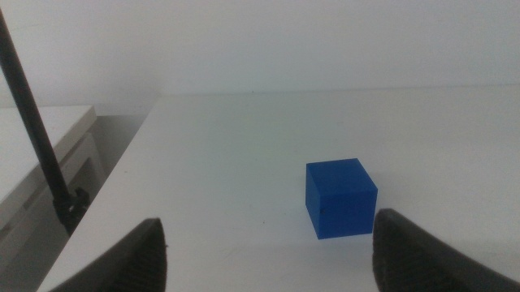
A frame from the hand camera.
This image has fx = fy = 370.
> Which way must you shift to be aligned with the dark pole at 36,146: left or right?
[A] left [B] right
A
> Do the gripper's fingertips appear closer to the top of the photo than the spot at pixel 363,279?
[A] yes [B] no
A
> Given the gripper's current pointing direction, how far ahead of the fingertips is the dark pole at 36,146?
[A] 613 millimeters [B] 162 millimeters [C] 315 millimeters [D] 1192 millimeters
C
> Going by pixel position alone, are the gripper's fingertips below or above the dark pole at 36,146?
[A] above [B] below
B
